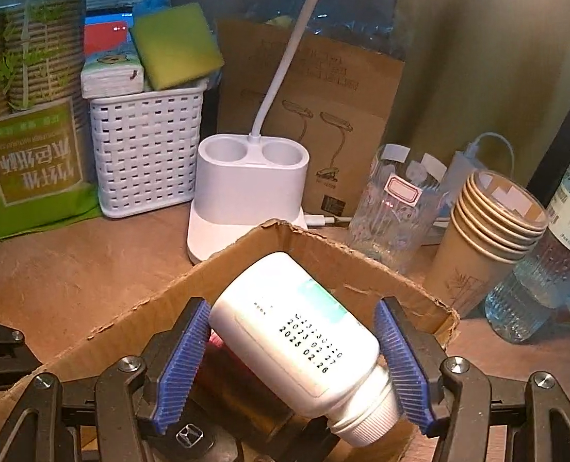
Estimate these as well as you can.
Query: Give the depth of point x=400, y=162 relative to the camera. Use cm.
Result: About 23.1 centimeters.
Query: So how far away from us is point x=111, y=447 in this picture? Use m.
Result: Roughly 0.048 meters from the viewpoint.
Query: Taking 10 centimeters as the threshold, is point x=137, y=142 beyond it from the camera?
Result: Yes.
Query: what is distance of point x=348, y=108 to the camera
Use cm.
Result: 23.9 centimeters, roughly.
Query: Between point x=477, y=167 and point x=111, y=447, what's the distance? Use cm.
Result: Roughly 37.4 centimeters in a straight line.
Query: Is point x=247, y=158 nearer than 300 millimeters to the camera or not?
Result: Yes.
